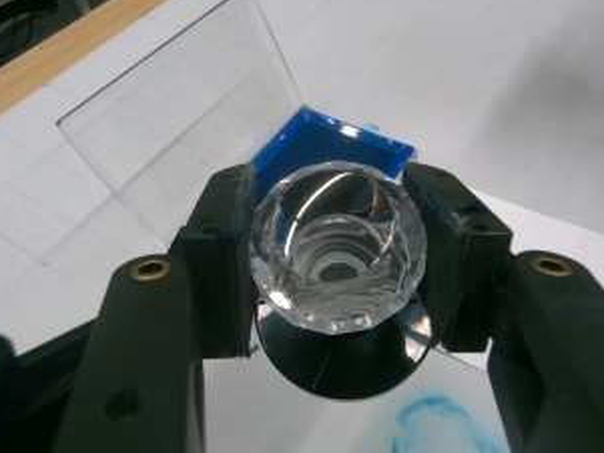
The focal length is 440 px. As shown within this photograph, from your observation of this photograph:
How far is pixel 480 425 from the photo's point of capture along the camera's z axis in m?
0.189

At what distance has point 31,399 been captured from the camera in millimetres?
65

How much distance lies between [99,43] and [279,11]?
7.18 inches

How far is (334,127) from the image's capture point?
288 mm

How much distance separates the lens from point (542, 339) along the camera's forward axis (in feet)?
0.212

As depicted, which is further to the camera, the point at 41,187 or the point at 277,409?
the point at 41,187

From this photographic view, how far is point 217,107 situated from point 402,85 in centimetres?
15.1

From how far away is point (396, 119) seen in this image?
310mm

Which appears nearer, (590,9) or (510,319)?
(510,319)

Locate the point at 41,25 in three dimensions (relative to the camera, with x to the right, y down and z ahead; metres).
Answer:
(-1.050, -0.813, 1.760)

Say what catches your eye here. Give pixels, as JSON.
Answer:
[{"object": "faceted clear stamp", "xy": [338, 247]}]

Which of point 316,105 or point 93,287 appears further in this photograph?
point 316,105

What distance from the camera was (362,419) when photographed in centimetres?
19.5

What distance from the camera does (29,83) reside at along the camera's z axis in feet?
1.330

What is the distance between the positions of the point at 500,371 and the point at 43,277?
256 mm

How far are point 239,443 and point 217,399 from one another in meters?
0.023

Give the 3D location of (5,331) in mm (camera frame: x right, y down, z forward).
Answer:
(-160, 57, 235)

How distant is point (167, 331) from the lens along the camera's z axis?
0.208 feet
